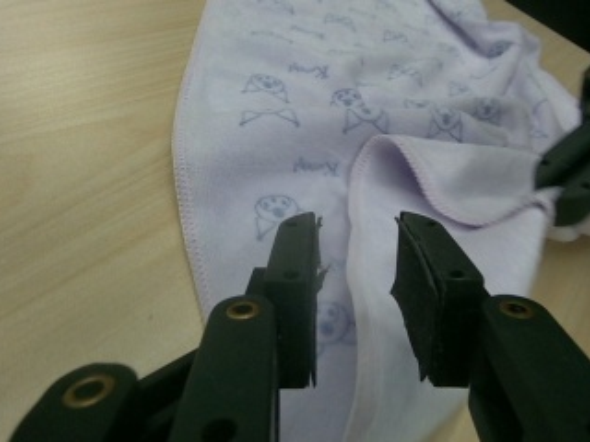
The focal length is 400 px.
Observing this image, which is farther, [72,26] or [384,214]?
[72,26]

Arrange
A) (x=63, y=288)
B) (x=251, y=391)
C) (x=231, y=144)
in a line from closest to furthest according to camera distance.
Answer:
(x=251, y=391)
(x=63, y=288)
(x=231, y=144)

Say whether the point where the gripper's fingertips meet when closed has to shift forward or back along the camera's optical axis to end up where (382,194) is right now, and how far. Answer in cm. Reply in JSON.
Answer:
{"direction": "forward", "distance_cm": 8.0}

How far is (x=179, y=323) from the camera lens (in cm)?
15.7

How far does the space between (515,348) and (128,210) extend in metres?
0.163

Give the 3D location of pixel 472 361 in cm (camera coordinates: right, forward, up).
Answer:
(3.3, 7.3, -2.6)

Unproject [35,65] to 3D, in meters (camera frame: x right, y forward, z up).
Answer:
(-0.136, 0.218, 0.082)

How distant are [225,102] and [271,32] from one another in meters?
0.093

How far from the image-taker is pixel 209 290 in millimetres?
164

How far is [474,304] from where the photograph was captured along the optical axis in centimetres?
7.3

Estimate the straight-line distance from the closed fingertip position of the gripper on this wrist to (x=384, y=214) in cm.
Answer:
8.1

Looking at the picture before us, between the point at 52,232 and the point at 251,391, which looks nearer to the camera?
the point at 251,391

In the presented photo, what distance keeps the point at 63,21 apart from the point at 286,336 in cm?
25.9

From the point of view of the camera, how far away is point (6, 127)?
7.45 inches

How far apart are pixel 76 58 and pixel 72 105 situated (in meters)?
0.040

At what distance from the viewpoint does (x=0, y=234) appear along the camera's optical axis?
0.160 meters

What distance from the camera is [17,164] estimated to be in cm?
17.9

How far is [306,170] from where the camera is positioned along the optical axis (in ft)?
0.663

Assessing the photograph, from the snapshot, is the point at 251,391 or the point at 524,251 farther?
the point at 524,251

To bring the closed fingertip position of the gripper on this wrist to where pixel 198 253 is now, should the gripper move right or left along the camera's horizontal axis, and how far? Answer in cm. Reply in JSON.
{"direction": "left", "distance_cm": 5.7}

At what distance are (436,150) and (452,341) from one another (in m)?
0.133

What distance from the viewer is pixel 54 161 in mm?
185

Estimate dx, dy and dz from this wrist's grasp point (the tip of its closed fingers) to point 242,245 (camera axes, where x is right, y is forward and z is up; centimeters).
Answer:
(-3.9, 6.6, -0.3)

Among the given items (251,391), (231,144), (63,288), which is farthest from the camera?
(231,144)

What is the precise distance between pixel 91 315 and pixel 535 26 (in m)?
0.568

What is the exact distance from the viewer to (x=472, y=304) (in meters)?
0.073

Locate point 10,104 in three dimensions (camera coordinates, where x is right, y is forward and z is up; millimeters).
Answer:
(-135, 198, 56)
